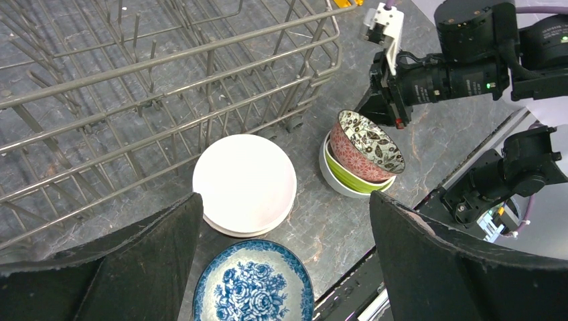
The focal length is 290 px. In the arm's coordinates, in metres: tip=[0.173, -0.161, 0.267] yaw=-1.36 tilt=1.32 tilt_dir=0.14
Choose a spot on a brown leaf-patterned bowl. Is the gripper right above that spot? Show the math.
Brown leaf-patterned bowl: at (366, 157)
Where the gripper would land: (243, 244)
Error right in the image ~ 0.145 m
Error up in the image ~ 0.108 m
Image right, in the arm's axes = (cos(yaw), sin(yaw)) = (cos(-1.36), sin(-1.36)) = (0.209, -0.978)
Image up, in the arm's axes = (-sin(yaw), cos(yaw)) = (0.978, 0.209)
Move = error right * image right + error up * image up = 0.145 * (0.209, -0.978) + 0.108 * (0.978, 0.209) = (0.136, -0.119) m
Goal = tip + move = (0.173, -0.161) + (0.136, -0.119) = (0.309, -0.280) m
Length of the move = sqrt(0.136**2 + (-0.119)**2) = 0.181 m
Lined up (within 0.02 m)? 0.181 >= 0.02, so no
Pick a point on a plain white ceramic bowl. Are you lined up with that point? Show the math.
Plain white ceramic bowl: at (245, 183)
Where the gripper would land: (243, 244)
Error right in the image ~ -0.003 m
Error up in the image ~ 0.063 m
Image right, in the arm's axes = (cos(yaw), sin(yaw)) = (cos(-1.36), sin(-1.36)) = (0.209, -0.978)
Image up, in the arm's axes = (-sin(yaw), cos(yaw)) = (0.978, 0.209)
Move = error right * image right + error up * image up = -0.003 * (0.209, -0.978) + 0.063 * (0.978, 0.209) = (0.061, 0.016) m
Goal = tip + move = (0.173, -0.161) + (0.061, 0.016) = (0.234, -0.145) m
Length of the move = sqrt(0.061**2 + 0.016**2) = 0.063 m
Lined up (within 0.02 m)? 0.063 >= 0.02, so no
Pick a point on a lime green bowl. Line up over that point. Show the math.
Lime green bowl: at (356, 183)
Where the gripper would land: (243, 244)
Error right in the image ~ 0.151 m
Error up in the image ~ 0.089 m
Image right, in the arm's axes = (cos(yaw), sin(yaw)) = (cos(-1.36), sin(-1.36)) = (0.209, -0.978)
Image up, in the arm's axes = (-sin(yaw), cos(yaw)) = (0.978, 0.209)
Move = error right * image right + error up * image up = 0.151 * (0.209, -0.978) + 0.089 * (0.978, 0.209) = (0.119, -0.129) m
Goal = tip + move = (0.173, -0.161) + (0.119, -0.129) = (0.292, -0.290) m
Length of the move = sqrt(0.119**2 + (-0.129)**2) = 0.176 m
Lined up to begin with (within 0.02 m)? 0.176 >= 0.02, so no
